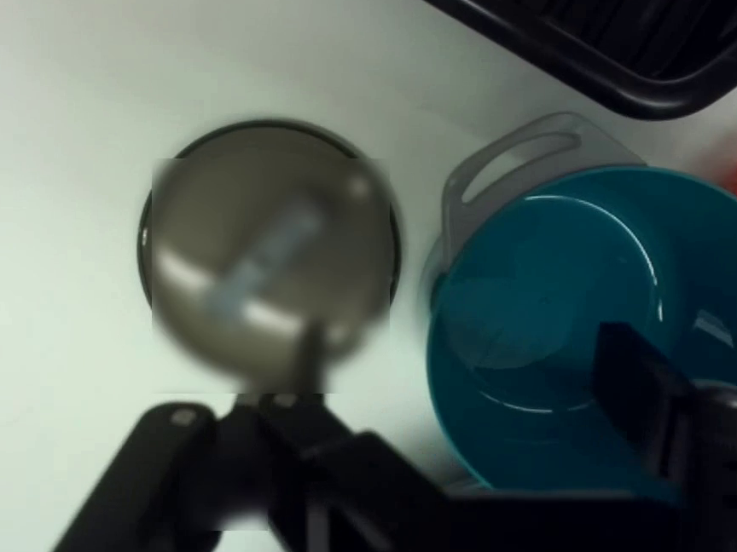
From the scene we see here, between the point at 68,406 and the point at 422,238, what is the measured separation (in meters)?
0.178

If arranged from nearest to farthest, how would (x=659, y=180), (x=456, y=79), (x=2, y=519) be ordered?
1. (x=659, y=180)
2. (x=456, y=79)
3. (x=2, y=519)

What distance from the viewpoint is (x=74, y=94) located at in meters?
0.258

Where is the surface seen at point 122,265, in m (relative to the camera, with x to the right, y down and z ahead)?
(-0.108, -0.005, 0.271)

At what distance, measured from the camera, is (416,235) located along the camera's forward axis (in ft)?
0.879

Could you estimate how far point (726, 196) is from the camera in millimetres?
184

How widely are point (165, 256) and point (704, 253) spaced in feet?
0.684

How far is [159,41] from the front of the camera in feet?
0.834

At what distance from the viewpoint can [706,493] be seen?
0.294 ft

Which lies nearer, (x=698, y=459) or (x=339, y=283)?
(x=698, y=459)

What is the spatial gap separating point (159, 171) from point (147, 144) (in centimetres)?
1.2

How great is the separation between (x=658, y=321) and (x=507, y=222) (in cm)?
7.3

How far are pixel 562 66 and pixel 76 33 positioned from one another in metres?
0.194

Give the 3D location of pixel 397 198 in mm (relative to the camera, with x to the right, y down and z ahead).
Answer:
(12, -33, 265)

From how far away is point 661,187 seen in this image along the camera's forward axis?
0.202 meters

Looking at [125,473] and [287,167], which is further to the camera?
[287,167]

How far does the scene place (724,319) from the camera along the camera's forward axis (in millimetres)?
223

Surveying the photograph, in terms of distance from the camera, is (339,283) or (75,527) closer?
(75,527)

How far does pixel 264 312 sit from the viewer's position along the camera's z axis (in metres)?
0.269

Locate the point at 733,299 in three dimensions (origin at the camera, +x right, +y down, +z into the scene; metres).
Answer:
(0.124, 0.008, 0.218)

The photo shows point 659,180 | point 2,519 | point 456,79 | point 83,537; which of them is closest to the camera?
point 83,537

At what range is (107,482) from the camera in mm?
95

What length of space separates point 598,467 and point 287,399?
0.141 m
